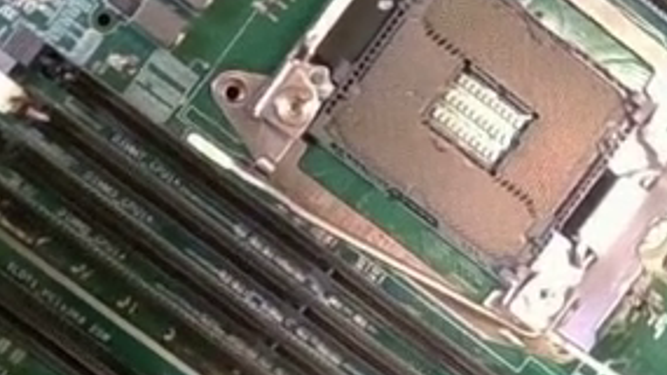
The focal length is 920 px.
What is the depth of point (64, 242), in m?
0.202
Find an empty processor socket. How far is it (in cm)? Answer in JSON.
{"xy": [473, 113], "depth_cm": 20.5}
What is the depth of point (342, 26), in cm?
20.3
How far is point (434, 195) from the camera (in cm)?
20.5
